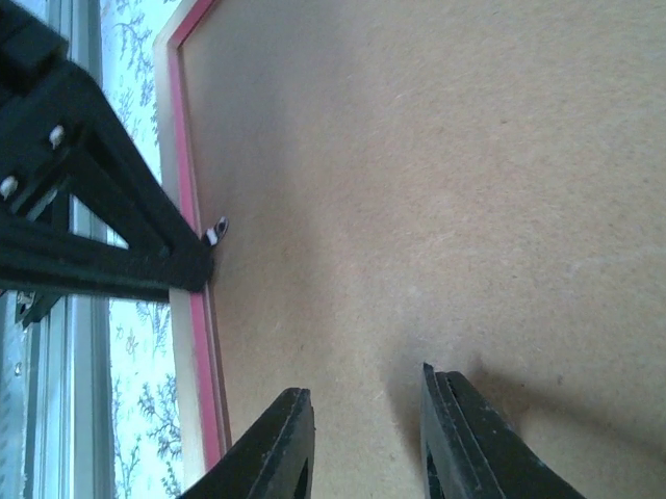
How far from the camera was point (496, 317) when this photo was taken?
96mm

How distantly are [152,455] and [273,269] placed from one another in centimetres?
11.2

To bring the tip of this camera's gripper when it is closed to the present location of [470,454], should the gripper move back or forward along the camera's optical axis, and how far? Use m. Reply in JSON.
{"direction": "back", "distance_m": 0.035}

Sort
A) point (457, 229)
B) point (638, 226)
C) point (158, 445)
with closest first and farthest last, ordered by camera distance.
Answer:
1. point (638, 226)
2. point (457, 229)
3. point (158, 445)

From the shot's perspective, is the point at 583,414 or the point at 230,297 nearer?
the point at 583,414

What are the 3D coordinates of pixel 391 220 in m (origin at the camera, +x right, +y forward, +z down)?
(0.016, 0.122, -0.008)

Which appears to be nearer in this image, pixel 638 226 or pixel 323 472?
pixel 638 226

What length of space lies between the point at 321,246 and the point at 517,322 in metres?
0.068

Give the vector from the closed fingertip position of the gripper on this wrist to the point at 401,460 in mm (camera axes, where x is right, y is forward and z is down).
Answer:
(10, 18, 19)

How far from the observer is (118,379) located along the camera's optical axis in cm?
23.9

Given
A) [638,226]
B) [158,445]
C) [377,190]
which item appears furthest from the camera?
[158,445]

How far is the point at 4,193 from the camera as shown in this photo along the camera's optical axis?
12.3cm

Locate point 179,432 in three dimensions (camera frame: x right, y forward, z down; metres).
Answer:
(-0.064, 0.189, 0.077)

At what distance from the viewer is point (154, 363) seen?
21.5cm

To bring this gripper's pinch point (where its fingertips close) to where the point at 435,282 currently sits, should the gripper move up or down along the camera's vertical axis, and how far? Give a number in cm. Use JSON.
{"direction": "up", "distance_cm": 2.7}

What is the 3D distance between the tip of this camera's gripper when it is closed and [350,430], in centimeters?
3.6

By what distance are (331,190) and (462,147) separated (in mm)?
46

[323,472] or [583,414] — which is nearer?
[583,414]

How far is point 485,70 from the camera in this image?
0.359 ft

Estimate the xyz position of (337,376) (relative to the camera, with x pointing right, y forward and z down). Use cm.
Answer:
(0.2, 13.2, 3.8)

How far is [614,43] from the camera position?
3.65 inches

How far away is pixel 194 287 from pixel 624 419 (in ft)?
0.474

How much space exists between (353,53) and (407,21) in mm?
20

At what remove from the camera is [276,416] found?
75 millimetres

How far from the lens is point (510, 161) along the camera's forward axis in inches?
3.92

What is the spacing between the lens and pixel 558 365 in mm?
86

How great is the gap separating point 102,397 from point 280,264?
0.161 metres
